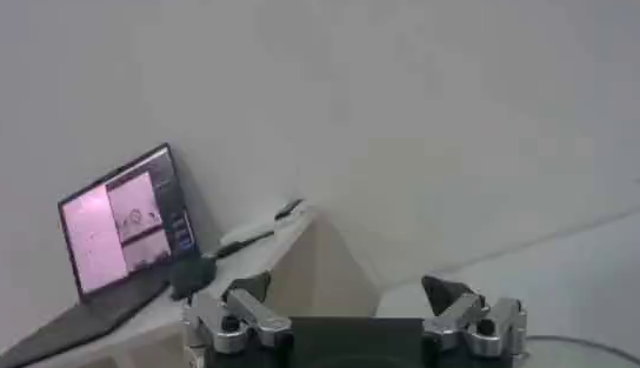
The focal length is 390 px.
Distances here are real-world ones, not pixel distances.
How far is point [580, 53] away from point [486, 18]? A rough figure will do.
0.15 meters
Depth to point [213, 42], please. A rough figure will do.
0.73 meters
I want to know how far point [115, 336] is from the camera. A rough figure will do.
0.51 meters
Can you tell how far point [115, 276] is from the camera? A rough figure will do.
0.82 meters
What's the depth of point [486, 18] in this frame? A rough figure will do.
0.59 meters
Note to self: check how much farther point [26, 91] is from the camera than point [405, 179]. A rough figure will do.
0.20 meters
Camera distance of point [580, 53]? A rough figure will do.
0.56 meters
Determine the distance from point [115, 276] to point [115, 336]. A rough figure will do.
0.35 meters
